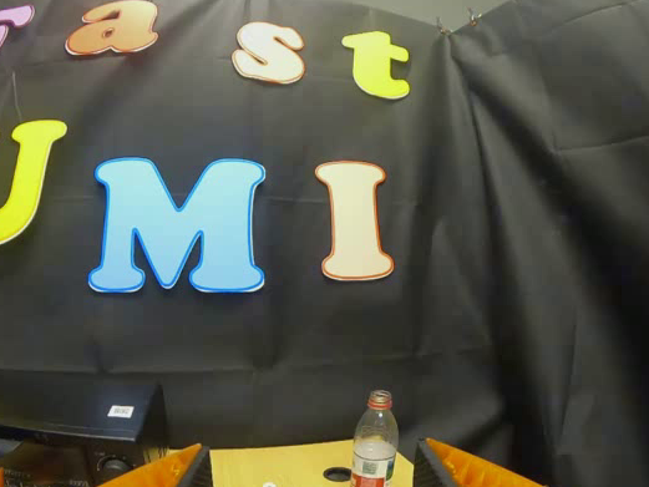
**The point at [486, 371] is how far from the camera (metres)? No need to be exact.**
0.82 metres

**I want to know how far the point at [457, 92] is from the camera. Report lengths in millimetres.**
1024 millimetres

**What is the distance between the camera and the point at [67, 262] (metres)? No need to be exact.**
0.62 metres

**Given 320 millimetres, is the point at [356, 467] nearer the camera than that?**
nope

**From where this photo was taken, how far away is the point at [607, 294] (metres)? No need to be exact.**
0.66 metres

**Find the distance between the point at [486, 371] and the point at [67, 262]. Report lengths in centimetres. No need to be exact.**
92 centimetres

